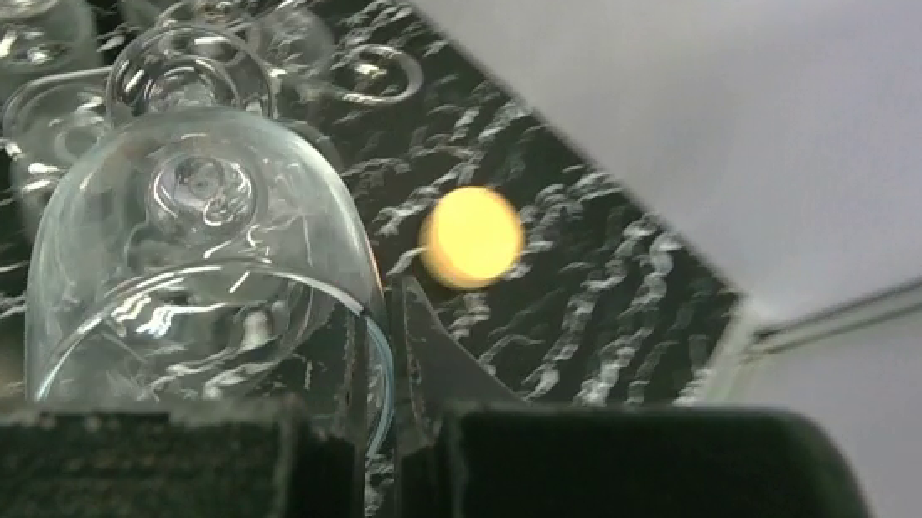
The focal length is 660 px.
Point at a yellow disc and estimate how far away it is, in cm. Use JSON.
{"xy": [473, 232], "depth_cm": 71.4}
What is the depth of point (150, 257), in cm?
14.3
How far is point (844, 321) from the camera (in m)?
0.734
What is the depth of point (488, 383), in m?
0.086
